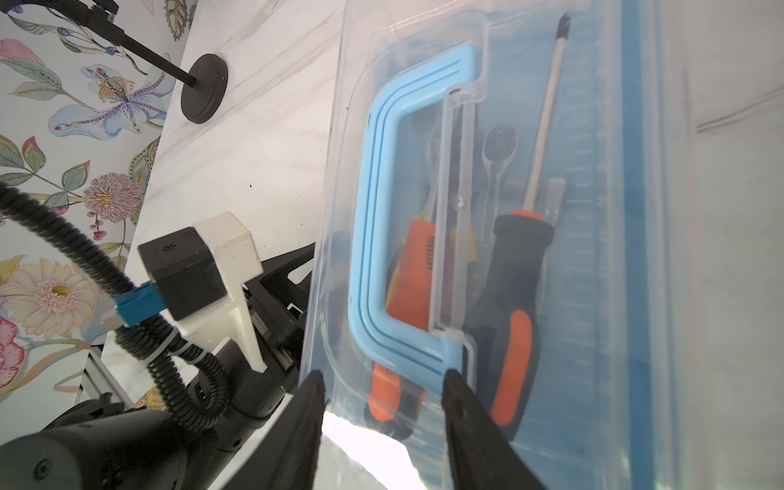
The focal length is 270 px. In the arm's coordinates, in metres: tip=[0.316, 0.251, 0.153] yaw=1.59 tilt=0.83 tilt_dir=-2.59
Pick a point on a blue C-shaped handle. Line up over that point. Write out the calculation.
Blue C-shaped handle: at (420, 356)
Going straight down, the gripper lands at: (404, 373)
Gap right in the picture ≈ 0.007 m
Gap up in the picture ≈ 0.007 m
Picture right, in the arm's axes = (cos(yaw), sin(yaw)) = (cos(1.59), sin(1.59)) = (-0.019, 1.000)
Picture up, in the arm's axes = (-sin(yaw), cos(yaw)) = (-1.000, -0.019)
Move = gap right · picture right + gap up · picture up = 0.007 · (-0.019, 1.000) + 0.007 · (-1.000, -0.019) = (-0.007, 0.007) m
Target = tip + move = (0.316, 0.251) + (-0.007, 0.007) = (0.309, 0.258) m
Distance to move = √((-0.007)² + 0.007²) = 0.010 m
Lined up already (within 0.02 m)? 0.010 < 0.02, so yes
